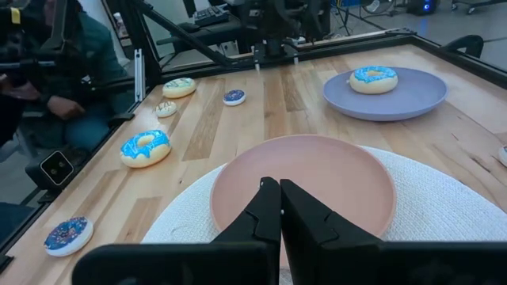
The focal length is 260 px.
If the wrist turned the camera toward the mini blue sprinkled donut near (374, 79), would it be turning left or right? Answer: Right.
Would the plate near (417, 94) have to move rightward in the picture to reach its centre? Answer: No.
